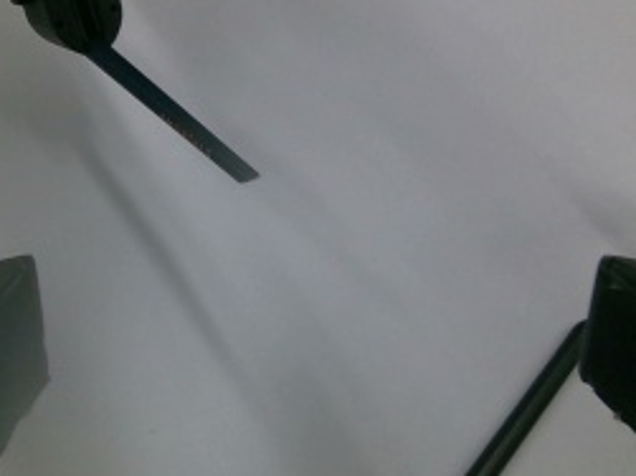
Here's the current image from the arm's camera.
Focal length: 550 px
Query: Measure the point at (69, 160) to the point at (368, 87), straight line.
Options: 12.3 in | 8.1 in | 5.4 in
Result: 5.4 in
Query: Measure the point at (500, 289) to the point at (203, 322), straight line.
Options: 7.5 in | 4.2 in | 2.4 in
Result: 4.2 in
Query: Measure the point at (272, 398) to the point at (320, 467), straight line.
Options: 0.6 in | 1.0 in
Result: 1.0 in
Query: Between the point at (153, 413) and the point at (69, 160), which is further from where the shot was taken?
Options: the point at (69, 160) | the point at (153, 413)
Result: the point at (69, 160)
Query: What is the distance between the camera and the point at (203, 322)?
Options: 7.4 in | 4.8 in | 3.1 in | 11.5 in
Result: 7.4 in
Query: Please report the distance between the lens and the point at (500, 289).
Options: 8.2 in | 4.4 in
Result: 8.2 in
